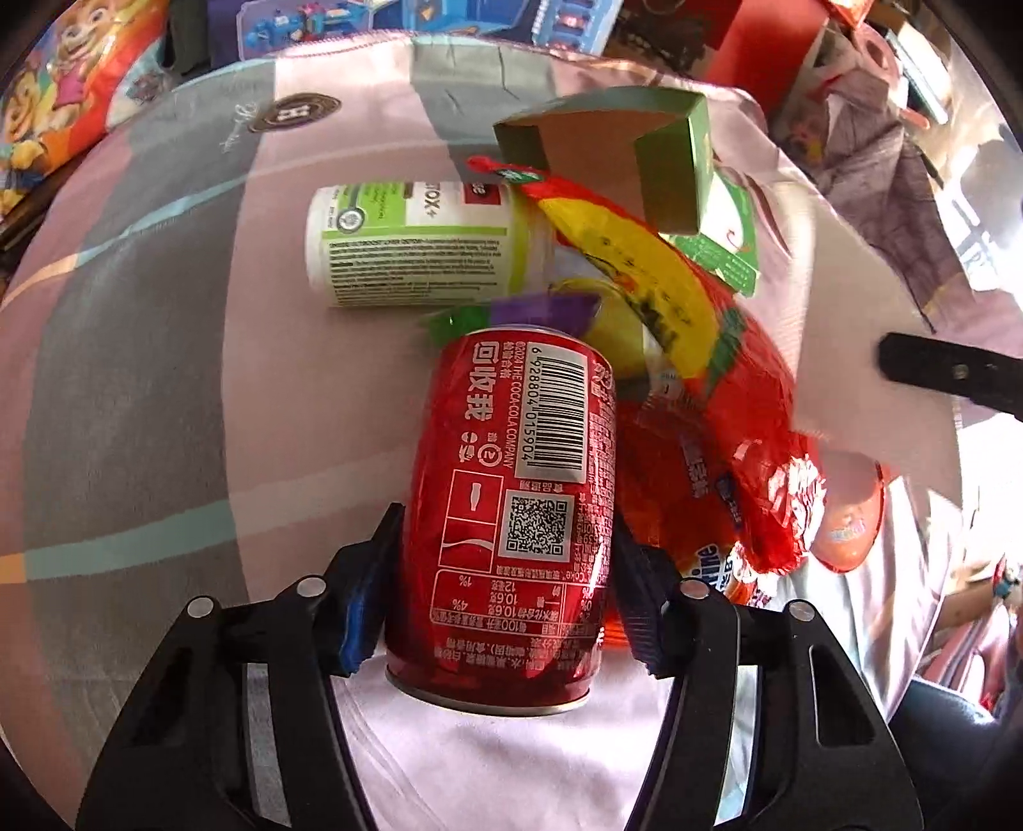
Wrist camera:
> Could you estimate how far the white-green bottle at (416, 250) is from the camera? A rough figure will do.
roughly 0.12 meters
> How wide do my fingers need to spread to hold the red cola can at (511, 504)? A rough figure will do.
roughly 0.05 meters
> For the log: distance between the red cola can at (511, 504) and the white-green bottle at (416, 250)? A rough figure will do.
roughly 0.09 meters
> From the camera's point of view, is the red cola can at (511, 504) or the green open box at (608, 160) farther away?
the green open box
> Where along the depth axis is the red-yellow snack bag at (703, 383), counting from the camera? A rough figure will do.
roughly 0.10 meters
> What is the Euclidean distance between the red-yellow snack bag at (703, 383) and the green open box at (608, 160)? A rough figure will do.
roughly 0.11 meters
